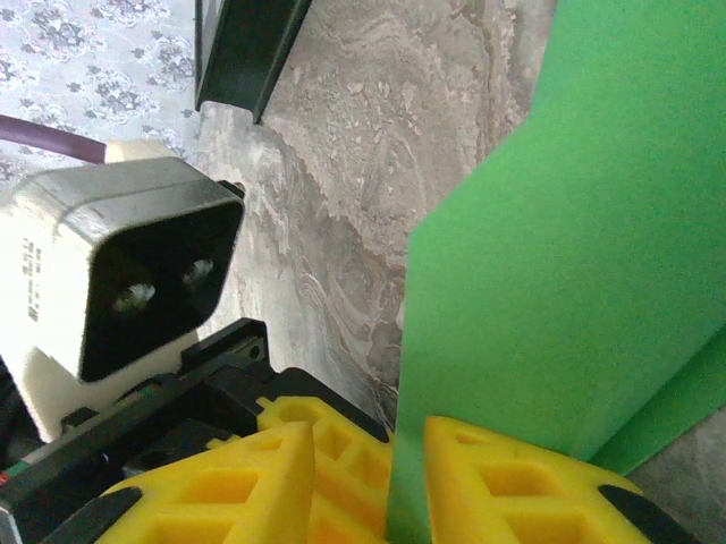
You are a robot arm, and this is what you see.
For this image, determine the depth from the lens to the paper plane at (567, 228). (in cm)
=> It's 6.3 cm away.
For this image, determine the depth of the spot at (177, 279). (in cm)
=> It's 10.3 cm away.
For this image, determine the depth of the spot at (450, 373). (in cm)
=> It's 8.1 cm away.
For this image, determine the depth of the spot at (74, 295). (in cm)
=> It's 8.2 cm away.
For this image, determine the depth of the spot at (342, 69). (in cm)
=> It's 20.0 cm away.
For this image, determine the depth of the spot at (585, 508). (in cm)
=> It's 5.8 cm away.
